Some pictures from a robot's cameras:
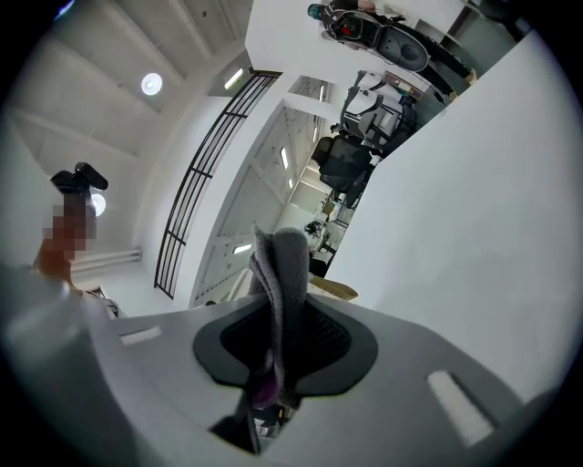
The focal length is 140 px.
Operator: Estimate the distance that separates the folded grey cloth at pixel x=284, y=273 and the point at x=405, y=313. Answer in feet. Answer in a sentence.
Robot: The distance is about 0.6 feet.
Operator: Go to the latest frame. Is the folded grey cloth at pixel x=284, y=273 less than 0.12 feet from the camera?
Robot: No
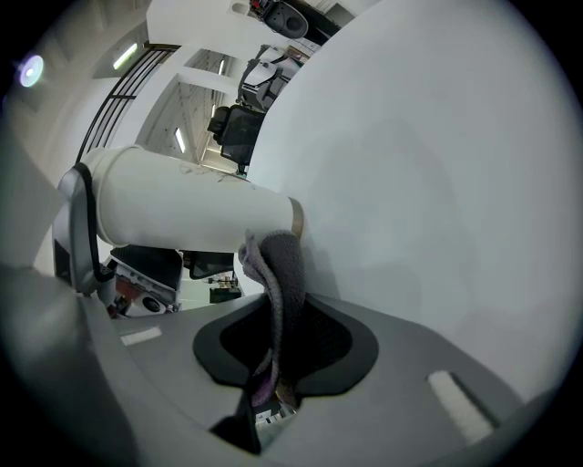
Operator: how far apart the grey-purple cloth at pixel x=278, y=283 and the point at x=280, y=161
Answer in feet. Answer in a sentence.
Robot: It's about 0.7 feet.
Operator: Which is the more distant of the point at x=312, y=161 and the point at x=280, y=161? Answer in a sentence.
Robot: The point at x=280, y=161 is deeper.
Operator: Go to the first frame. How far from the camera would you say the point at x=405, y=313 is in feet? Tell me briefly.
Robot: 0.4 feet or so.
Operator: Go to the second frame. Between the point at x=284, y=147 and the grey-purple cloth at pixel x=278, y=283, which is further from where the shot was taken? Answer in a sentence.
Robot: The farther one is the point at x=284, y=147.
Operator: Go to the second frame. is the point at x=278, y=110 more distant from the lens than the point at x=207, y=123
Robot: No
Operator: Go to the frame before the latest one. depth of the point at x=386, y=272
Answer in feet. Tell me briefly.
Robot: Depth: 0.7 feet.
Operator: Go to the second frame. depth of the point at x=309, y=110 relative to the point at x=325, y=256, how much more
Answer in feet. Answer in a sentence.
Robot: That's about 0.2 feet.
